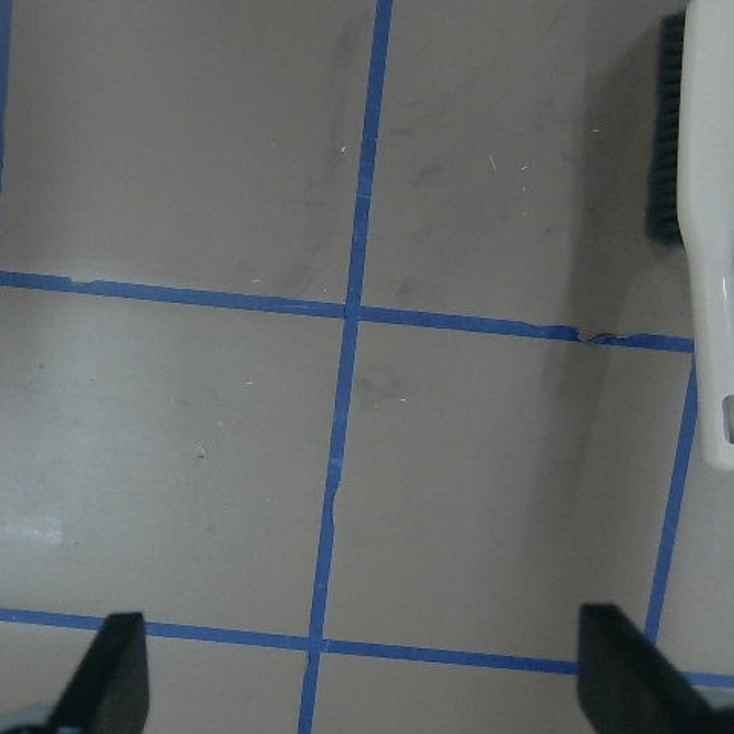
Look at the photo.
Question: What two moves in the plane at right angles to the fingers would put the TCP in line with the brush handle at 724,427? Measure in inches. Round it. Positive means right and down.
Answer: [9, 0]

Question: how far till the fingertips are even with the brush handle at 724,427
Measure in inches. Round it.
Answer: 10

